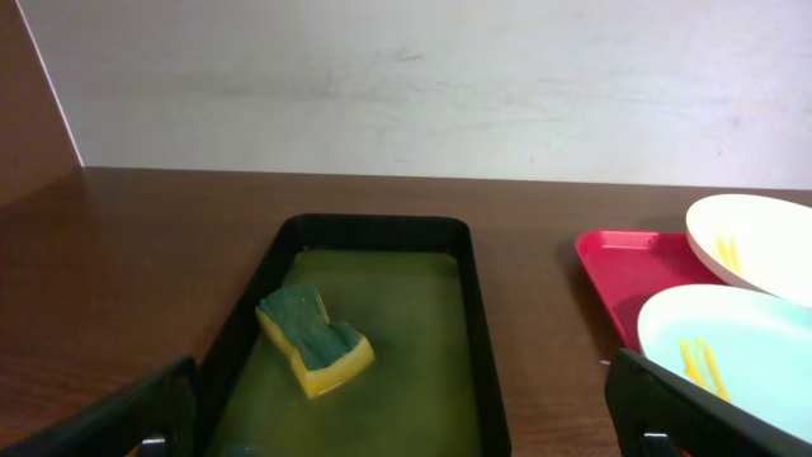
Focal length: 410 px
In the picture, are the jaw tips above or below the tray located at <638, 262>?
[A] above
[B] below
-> [B] below
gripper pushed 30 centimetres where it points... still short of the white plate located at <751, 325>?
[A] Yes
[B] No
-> [B] No
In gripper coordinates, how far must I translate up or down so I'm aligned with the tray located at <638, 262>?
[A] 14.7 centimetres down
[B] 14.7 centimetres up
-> [A] 14.7 centimetres down
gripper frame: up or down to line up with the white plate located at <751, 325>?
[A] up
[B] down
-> [B] down
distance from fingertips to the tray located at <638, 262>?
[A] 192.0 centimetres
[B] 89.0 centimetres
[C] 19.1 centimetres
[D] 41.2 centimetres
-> [D] 41.2 centimetres
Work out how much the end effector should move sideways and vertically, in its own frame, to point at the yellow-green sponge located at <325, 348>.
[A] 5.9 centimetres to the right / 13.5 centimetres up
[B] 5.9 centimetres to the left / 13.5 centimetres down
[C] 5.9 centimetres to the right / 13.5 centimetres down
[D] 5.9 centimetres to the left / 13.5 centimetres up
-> [B] 5.9 centimetres to the left / 13.5 centimetres down
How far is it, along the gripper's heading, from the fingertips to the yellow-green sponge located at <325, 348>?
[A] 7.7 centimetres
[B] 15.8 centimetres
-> [B] 15.8 centimetres
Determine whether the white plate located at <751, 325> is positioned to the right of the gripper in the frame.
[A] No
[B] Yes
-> [B] Yes
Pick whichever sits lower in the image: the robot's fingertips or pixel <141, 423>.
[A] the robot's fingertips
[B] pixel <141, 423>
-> [B] pixel <141, 423>
